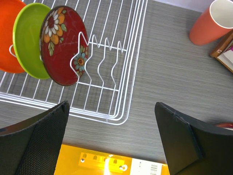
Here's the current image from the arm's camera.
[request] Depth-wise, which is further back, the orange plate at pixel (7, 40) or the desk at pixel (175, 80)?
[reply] the desk
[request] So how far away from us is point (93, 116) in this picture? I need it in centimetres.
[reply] 35.0 centimetres
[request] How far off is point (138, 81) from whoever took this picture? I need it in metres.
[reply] 0.381 metres
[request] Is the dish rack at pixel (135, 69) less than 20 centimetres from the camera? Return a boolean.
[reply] false
